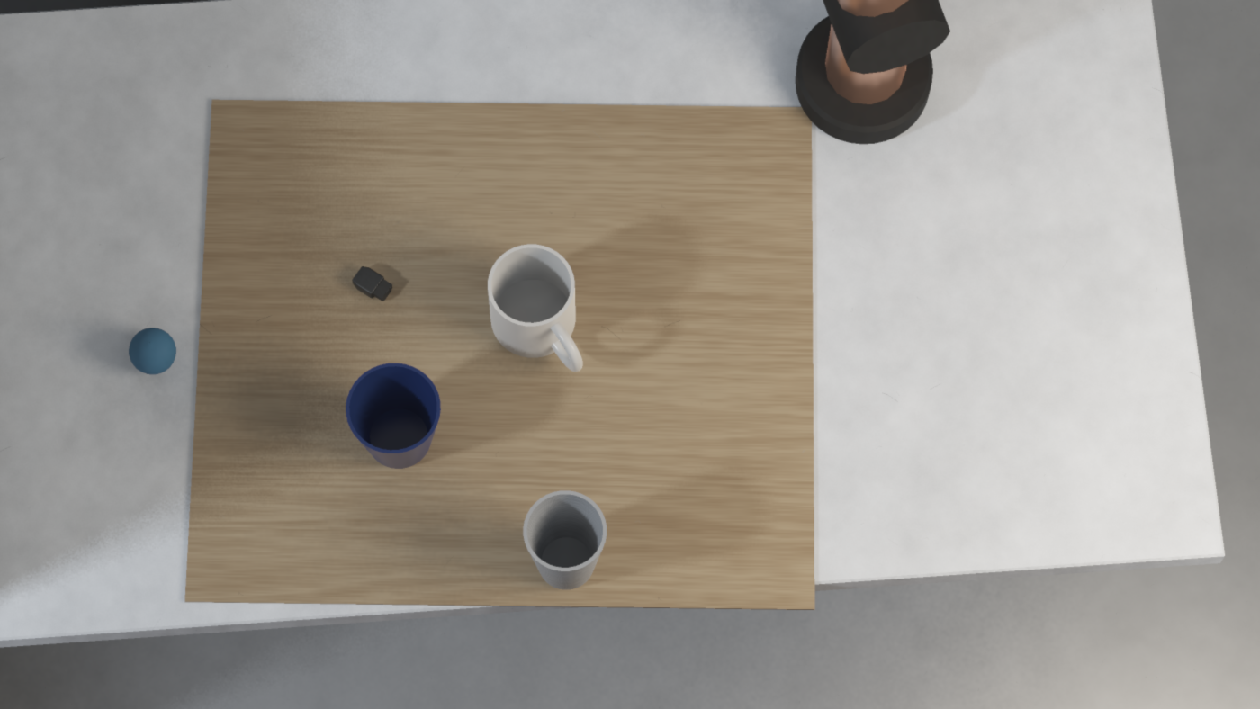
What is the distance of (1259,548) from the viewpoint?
11.277 ft

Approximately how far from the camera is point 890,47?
2.744 metres

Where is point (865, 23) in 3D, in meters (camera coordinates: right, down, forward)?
(0.190, -0.267, 2.717)

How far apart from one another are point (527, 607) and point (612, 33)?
519 millimetres

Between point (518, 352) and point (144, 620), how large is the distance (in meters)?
0.384

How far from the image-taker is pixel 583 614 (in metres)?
3.410

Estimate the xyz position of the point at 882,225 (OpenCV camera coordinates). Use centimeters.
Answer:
(21.7, -11.1, 290.1)

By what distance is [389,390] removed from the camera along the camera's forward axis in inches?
110.49

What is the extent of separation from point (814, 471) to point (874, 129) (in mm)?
302

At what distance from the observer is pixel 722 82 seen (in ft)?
9.652

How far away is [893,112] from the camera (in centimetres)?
289.3

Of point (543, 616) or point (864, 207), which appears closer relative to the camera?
point (864, 207)

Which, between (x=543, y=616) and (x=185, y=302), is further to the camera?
(x=543, y=616)

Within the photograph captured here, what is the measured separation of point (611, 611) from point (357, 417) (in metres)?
0.690

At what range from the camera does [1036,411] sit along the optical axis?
2.849 m

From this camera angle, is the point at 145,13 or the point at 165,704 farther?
the point at 165,704

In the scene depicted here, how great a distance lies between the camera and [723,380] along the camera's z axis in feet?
9.362
